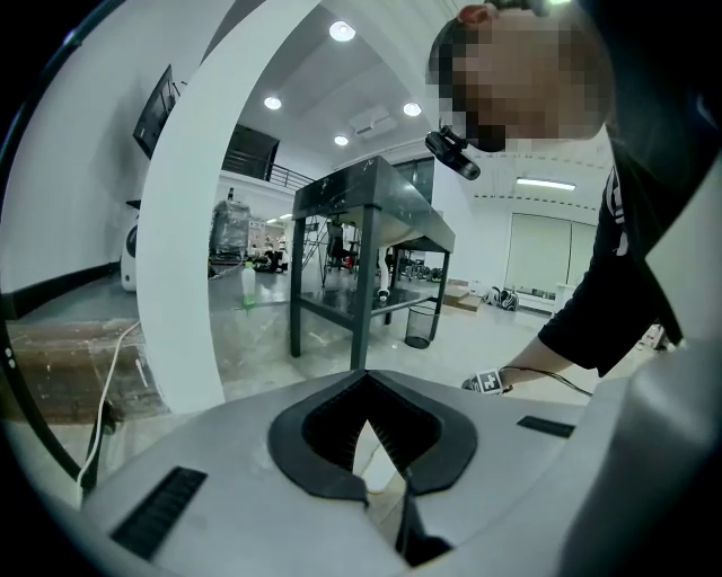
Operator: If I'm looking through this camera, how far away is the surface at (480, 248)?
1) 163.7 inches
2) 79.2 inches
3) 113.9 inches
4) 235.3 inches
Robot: 1
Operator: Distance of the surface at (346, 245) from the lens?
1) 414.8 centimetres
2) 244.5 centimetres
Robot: 1
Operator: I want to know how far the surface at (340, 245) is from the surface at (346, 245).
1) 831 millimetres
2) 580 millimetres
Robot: 2
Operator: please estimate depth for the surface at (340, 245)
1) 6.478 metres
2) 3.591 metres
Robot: 2
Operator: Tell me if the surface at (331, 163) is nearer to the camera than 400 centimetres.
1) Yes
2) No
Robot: 2
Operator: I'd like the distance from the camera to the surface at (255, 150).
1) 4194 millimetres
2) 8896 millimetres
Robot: 1
